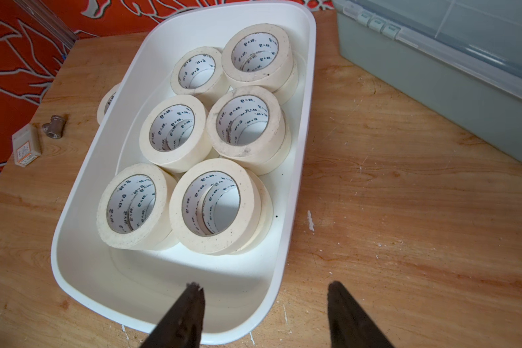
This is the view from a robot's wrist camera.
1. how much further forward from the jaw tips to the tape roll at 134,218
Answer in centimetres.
22.4
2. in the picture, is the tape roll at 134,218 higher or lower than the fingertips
Higher
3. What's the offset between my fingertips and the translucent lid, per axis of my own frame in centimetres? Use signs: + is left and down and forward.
[-22.1, -10.9, 17.0]
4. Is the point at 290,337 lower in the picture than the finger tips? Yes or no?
Yes
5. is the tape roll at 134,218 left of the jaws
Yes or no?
Yes
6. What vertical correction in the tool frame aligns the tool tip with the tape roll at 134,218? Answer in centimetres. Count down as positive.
14.2
